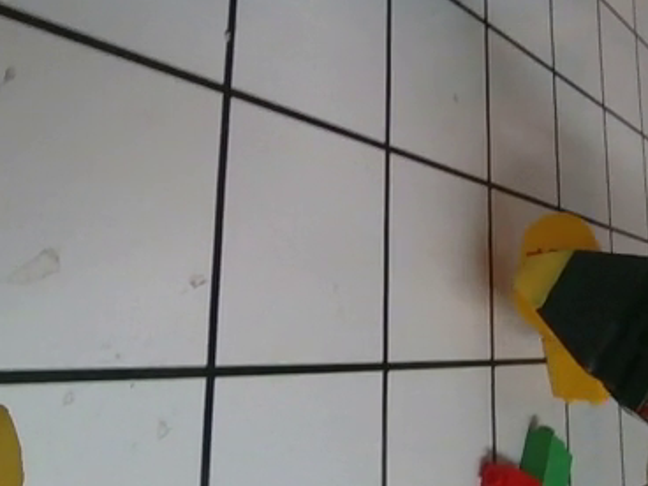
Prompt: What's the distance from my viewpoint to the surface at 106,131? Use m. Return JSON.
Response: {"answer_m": 0.21}

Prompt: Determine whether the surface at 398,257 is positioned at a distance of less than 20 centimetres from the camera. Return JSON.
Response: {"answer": false}

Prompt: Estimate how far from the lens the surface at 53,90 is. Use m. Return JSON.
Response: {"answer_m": 0.20}

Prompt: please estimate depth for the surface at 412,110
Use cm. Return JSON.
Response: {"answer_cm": 35}

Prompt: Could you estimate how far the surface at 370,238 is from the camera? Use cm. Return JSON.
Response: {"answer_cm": 31}

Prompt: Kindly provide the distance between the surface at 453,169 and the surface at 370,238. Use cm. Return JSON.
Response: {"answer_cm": 9}

